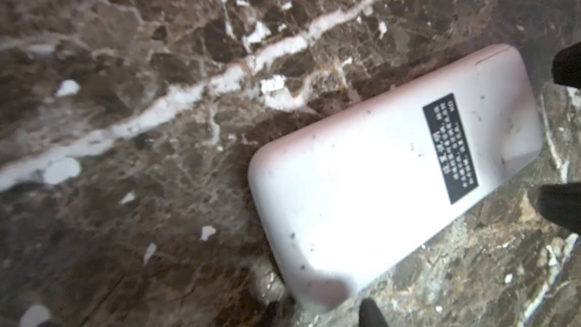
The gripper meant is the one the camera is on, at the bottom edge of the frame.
To line the tool tip up with the label at pixel (442, 112), do you move up or down in the image?
Up.

What advance is still needed to bring the fingertips level with the label at pixel (442, 112)?
1.8 inches.

How much left-right adjustment before the fingers are lined up with the label at pixel (442, 112)?
Right 1.9 inches.

